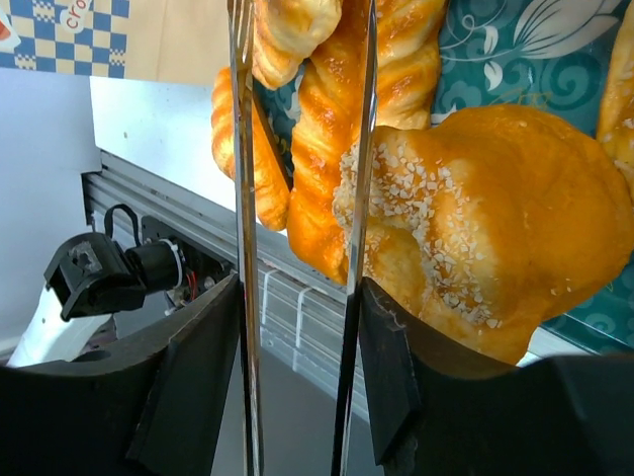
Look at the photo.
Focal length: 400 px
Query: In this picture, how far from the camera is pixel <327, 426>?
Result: Looks like 39.8 cm.
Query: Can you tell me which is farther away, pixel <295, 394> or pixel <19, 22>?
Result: Pixel <295, 394> is the farther one.
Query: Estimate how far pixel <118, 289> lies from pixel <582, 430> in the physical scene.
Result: 45.8 cm or so.
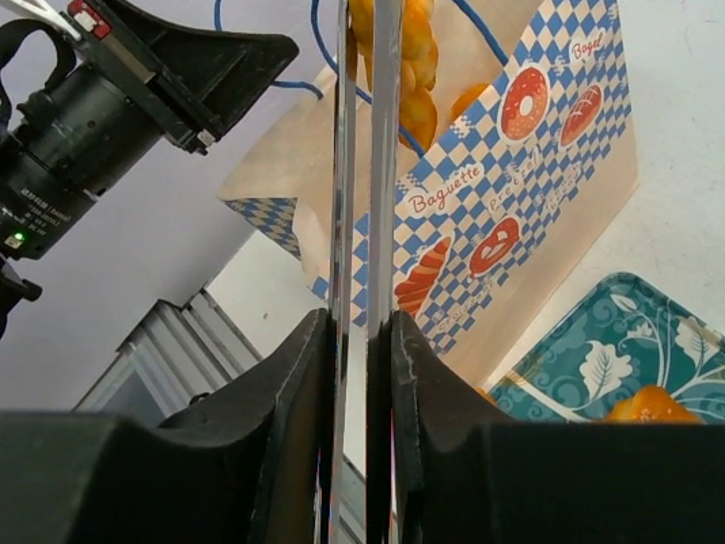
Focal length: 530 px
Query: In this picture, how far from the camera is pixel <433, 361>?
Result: Looks like 10.4 cm.
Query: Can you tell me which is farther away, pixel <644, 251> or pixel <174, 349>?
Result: Pixel <174, 349> is the farther one.
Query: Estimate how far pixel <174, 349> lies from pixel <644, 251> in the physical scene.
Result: 59.3 cm or so.
